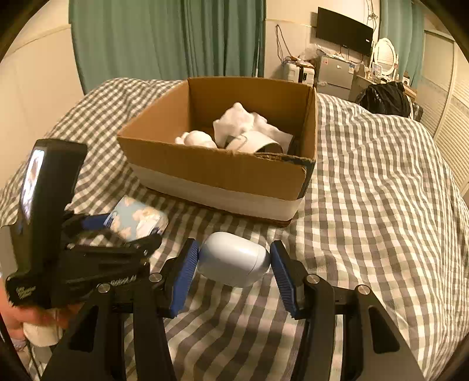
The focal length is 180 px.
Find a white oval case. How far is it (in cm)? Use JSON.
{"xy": [233, 260], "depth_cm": 10.6}
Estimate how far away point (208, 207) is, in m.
0.231
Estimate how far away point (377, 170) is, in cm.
22.6
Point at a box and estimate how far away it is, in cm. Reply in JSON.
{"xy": [222, 173], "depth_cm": 15.9}
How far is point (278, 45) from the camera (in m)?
1.477
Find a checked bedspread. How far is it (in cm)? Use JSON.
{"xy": [366, 205], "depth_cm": 18.6}
